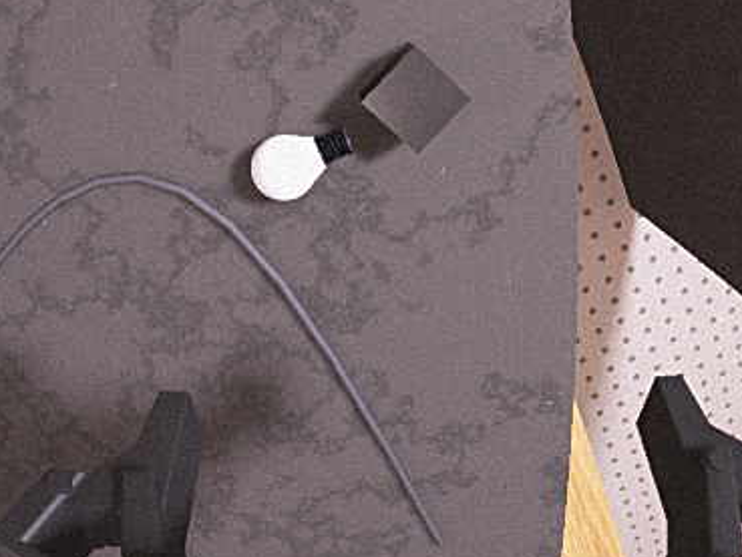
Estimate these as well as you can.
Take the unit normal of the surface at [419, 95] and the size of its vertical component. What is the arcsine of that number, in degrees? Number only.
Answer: 90
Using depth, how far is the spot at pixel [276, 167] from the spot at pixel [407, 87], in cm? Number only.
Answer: 5.4
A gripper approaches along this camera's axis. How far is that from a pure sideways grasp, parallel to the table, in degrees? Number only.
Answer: 67
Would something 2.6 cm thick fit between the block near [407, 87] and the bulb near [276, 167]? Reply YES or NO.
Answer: NO
